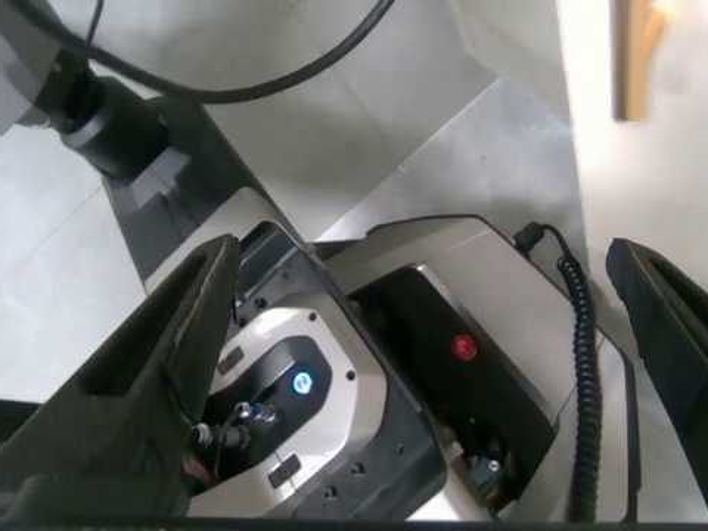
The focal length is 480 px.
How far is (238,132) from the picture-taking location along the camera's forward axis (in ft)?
2.472

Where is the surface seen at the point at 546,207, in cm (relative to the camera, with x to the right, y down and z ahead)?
(32.5, -9.8, 79.5)

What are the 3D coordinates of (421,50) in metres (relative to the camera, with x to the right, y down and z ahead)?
(0.109, -0.345, 0.775)

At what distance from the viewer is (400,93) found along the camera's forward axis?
0.826 metres

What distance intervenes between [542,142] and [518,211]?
13.1 centimetres

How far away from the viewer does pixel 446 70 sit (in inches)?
32.59

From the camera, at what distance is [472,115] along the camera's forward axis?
0.925 meters

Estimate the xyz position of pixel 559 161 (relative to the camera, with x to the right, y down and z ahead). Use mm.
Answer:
(350, -177, 801)

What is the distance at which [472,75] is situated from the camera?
0.864 meters

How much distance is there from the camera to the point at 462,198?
2.942ft

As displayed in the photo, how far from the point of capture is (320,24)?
667 mm

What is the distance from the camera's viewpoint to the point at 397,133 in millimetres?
891

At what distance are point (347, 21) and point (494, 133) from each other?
35.4cm

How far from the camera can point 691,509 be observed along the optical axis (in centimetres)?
55.0
